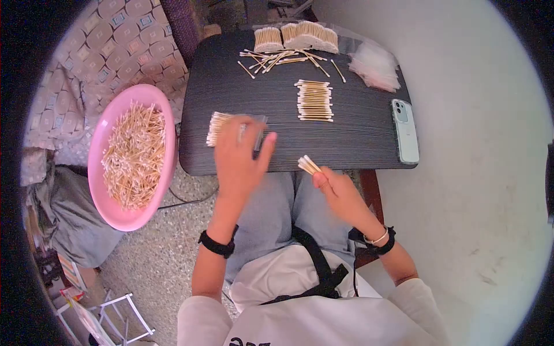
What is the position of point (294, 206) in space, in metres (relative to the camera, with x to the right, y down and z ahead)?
(0.010, 0.060, 0.442)

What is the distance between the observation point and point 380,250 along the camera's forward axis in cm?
29.2

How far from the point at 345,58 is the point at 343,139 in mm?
231

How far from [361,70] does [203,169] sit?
42.5 cm

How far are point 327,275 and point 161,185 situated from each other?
38.8 centimetres

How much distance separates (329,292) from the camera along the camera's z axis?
0.32m

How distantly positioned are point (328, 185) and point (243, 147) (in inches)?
5.81

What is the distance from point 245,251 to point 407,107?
55.4 centimetres

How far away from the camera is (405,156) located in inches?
14.22

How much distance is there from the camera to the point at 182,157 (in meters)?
0.32

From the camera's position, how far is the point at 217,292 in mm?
276

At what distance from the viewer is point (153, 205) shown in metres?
0.26

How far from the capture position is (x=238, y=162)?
0.24 meters

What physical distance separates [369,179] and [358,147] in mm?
498

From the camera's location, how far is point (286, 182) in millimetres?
398

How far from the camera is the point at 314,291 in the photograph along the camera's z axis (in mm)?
328

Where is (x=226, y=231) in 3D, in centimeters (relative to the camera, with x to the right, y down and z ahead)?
(-10.3, 7.7, 26.5)

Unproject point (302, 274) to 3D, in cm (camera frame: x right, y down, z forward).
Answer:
(2.7, 19.8, 34.8)
